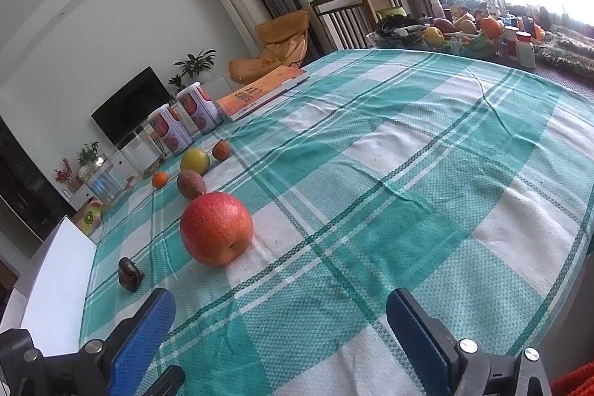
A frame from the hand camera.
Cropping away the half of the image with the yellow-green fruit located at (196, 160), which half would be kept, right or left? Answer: right
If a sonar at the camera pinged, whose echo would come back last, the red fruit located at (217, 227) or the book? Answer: the book
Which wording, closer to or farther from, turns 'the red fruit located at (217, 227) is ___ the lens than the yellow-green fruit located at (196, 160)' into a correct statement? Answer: closer to
